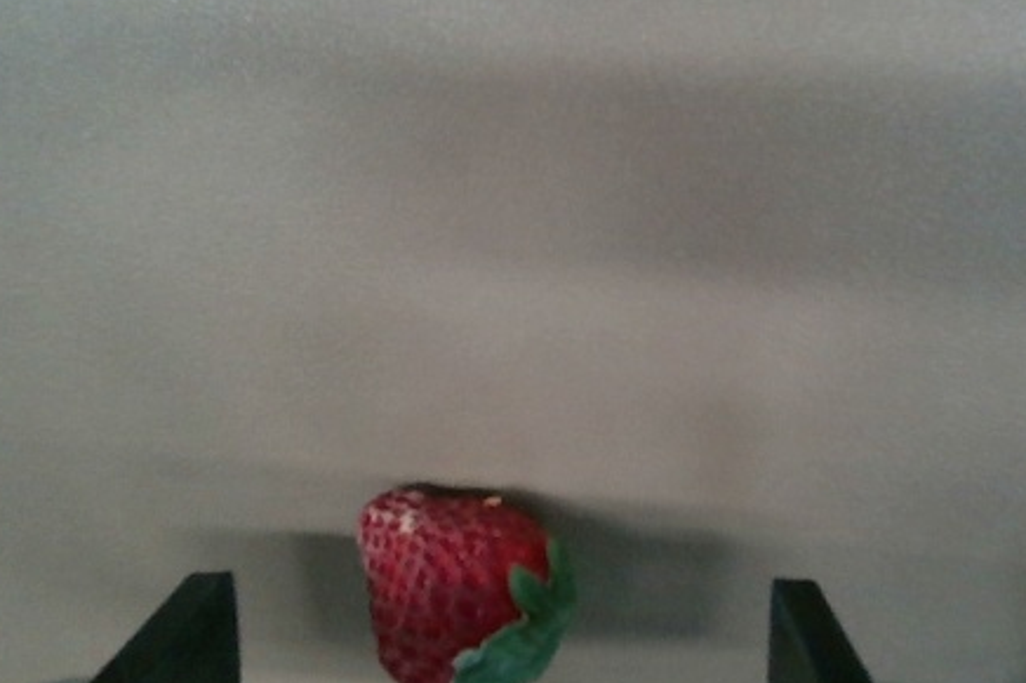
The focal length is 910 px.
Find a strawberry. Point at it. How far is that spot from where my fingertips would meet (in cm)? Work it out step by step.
Where the fingertips would meet: pixel (513, 599), depth: about 16.4 cm
Strawberry: pixel (469, 582), depth: about 13.6 cm
Forward = object depth - fingertip depth = 13.6 - 16.4 = -2.8 cm
Right of the fingertips: about -0.5 cm
Down from the fingertips: about -1.3 cm
Distance = sqrt(forward^2 + right^2 + down^2) = sqrt((-2.8)^2 + (-0.5)^2 + (-1.3)^2) = 3.1 cm
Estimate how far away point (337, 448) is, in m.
0.153
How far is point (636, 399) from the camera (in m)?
0.148
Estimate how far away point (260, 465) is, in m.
0.154
